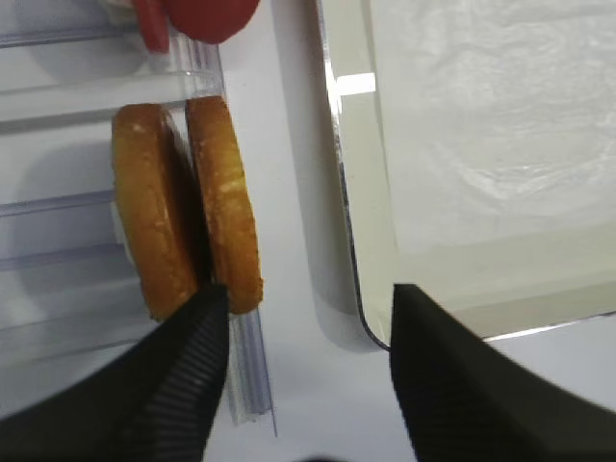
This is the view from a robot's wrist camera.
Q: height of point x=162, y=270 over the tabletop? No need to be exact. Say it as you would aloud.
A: Ten centimetres
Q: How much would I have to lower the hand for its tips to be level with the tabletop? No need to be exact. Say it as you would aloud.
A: Fifteen centimetres
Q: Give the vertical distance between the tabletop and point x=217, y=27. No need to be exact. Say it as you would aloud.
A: Five centimetres
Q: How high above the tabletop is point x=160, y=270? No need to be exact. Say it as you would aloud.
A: Ten centimetres
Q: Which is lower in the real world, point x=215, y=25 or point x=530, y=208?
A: Point x=530, y=208
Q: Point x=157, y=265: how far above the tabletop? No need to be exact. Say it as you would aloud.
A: Ten centimetres
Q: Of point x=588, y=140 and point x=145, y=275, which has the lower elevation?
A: Point x=588, y=140
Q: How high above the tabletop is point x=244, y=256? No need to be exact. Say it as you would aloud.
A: Ten centimetres
